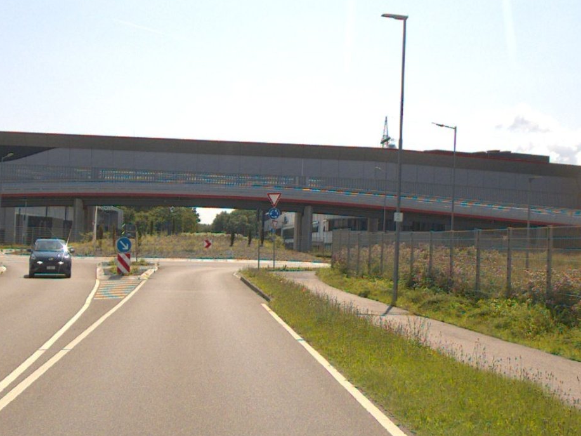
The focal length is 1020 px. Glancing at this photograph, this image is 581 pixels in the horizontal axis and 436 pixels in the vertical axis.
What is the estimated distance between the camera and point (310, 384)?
10.9 m

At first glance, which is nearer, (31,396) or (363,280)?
(31,396)

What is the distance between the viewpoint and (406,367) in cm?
1183

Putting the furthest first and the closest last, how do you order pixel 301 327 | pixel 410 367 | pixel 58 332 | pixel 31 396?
1. pixel 301 327
2. pixel 58 332
3. pixel 410 367
4. pixel 31 396

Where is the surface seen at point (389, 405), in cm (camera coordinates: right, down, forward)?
(92, 168, 967)

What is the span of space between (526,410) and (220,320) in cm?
1184

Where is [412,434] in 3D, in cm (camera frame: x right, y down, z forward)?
(98, 166, 828)

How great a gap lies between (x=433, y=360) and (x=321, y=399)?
2476 mm

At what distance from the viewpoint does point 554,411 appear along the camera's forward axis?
26.6 feet

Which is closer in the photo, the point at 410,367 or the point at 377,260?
the point at 410,367

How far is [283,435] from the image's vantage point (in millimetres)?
8076

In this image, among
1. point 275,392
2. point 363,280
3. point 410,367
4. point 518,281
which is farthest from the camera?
point 363,280

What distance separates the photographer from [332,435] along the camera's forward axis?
8074 millimetres

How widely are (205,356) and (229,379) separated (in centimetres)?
227

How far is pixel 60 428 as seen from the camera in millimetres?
8102

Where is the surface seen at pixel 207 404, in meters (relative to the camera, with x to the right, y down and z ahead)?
(-0.77, 1.65, 9.47)

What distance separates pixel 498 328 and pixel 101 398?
37.4ft

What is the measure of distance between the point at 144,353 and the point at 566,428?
285 inches

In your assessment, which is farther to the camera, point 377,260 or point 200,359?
point 377,260

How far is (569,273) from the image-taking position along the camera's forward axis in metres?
19.4

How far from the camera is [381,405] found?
9.71m

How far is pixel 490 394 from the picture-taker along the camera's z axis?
31.0 ft

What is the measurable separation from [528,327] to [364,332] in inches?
152
